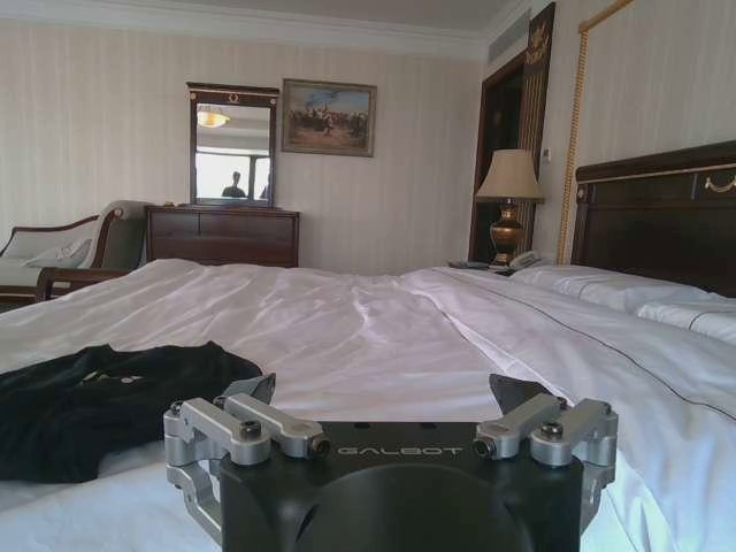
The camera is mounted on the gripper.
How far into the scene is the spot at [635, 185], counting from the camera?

Its depth is about 192 cm.

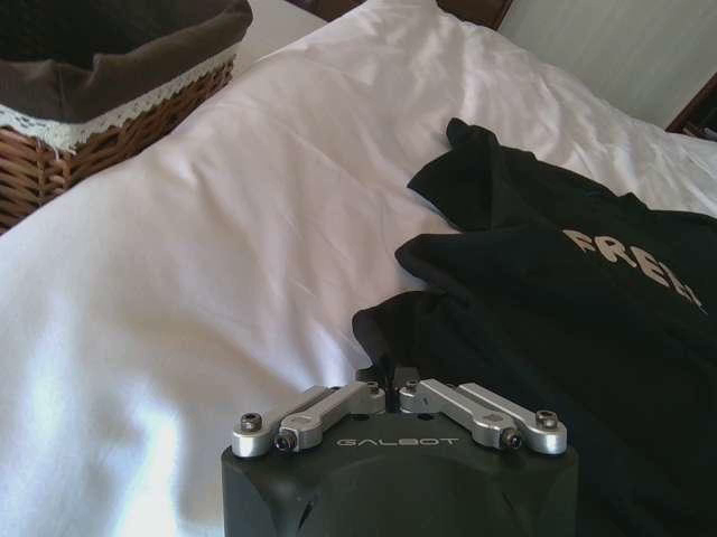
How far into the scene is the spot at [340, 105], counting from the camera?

Its depth is about 41 cm.

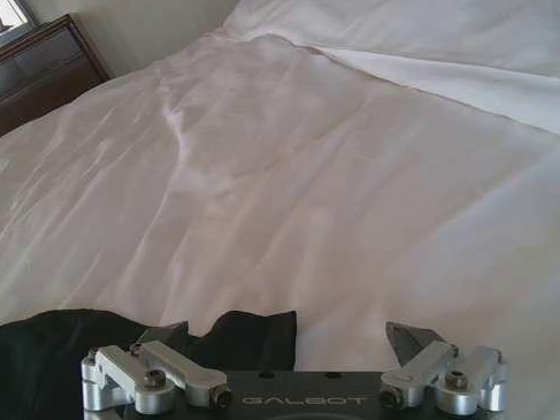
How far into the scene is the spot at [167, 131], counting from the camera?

Its depth is about 65 cm.

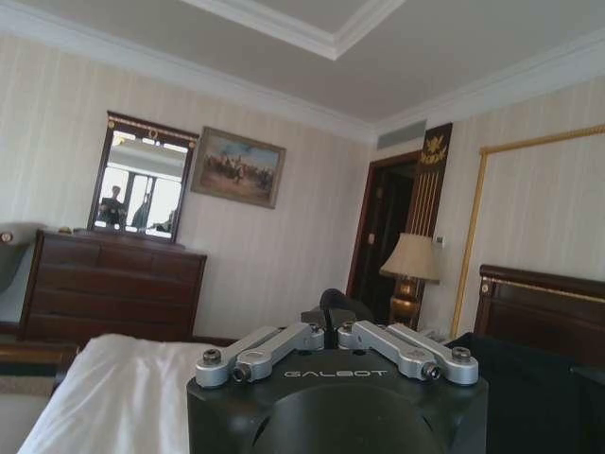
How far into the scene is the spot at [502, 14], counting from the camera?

Its depth is about 191 cm.

